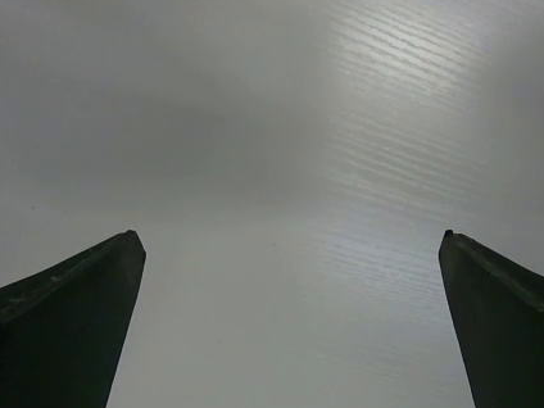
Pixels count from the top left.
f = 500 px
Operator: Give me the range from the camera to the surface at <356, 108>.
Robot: Approx. 245mm.
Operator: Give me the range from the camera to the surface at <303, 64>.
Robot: Approx. 237mm.
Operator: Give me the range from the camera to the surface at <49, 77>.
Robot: Approx. 239mm.
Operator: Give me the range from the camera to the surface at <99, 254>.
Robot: Approx. 126mm.
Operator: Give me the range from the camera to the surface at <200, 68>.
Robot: Approx. 238mm.
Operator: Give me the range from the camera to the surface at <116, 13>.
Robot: Approx. 228mm.
